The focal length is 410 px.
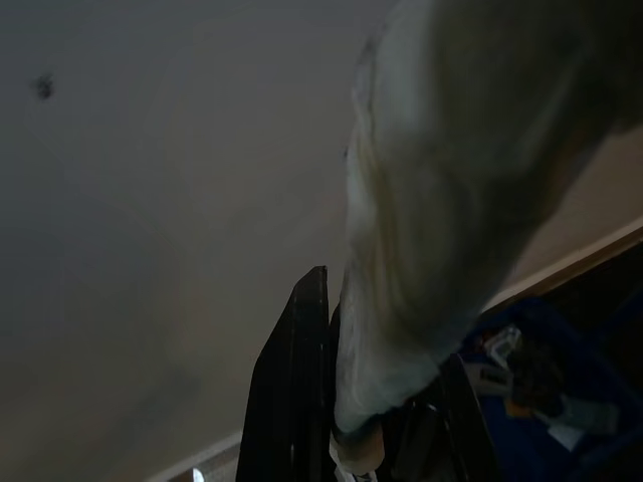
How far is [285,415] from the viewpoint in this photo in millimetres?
63

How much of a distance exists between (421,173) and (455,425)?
0.042m

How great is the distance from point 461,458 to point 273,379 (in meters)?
0.032

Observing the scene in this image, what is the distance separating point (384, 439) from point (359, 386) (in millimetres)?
15

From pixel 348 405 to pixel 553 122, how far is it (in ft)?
0.232

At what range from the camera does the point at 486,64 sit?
72 millimetres

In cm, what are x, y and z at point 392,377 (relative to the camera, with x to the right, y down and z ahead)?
(1.0, 2.1, 6.3)

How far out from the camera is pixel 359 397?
0.223 ft

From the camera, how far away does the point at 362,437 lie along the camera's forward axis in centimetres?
7.5

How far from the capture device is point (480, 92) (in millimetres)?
74

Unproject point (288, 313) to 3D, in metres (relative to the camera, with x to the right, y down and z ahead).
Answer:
(-0.007, 0.014, 0.079)

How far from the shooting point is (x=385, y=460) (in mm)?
77

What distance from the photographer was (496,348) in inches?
32.10

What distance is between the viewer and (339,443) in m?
0.077

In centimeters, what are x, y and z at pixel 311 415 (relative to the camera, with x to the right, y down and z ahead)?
(-0.2, 2.8, 6.5)

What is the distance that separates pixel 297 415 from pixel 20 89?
22.0cm

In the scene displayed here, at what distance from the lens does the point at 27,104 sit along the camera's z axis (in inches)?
7.98
